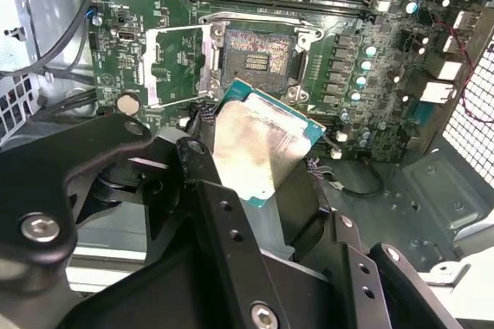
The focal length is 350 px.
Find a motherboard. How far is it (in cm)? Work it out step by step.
Position in the image: (344, 42)
Opposite edges: (94, 63), (464, 63)
Apparent size = 464 - 94 = 370 px
Actual size: about 30.4 cm
Distance = focal length * actual size / apparent size = 350 * 30.4 / 370 = 28.8 cm
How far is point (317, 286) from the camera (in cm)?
8.7
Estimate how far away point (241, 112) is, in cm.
13.7
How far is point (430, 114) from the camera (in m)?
0.308
